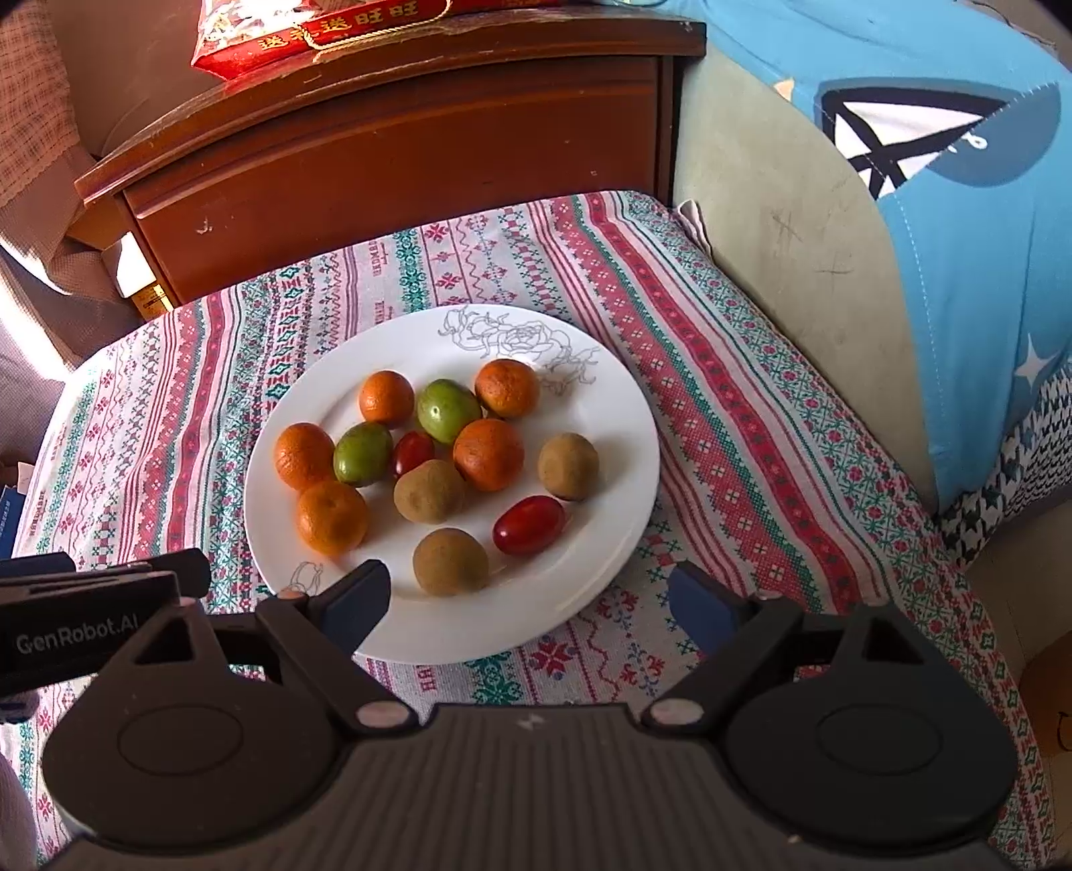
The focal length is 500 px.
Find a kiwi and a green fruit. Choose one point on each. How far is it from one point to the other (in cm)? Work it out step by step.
Kiwi: pixel (448, 557), depth ~ 18.7 cm
Green fruit: pixel (448, 407), depth ~ 23.0 cm
Difference across the image ~ 6.2 cm
Depth difference = 23.0 - 18.7 = 4.3 cm
Distance = sqrt(difference across the image**2 + depth difference**2) = sqrt(6.2**2 + 4.3**2) = 7.5 cm
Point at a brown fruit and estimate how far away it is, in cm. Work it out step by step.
Position in the image: (567, 467)
Edge pixels: (568, 433), (568, 500)
Size in pixels = 500 - 433 = 67 px
Real size ~ 2.8 cm
Distance = focal length * real size / size in pixels = 500 * 2.8 / 67 = 20.9 cm
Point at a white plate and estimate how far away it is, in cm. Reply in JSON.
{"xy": [589, 394], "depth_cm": 25.2}
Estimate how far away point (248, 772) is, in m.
0.04
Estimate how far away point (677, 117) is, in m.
0.33
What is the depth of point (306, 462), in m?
0.22
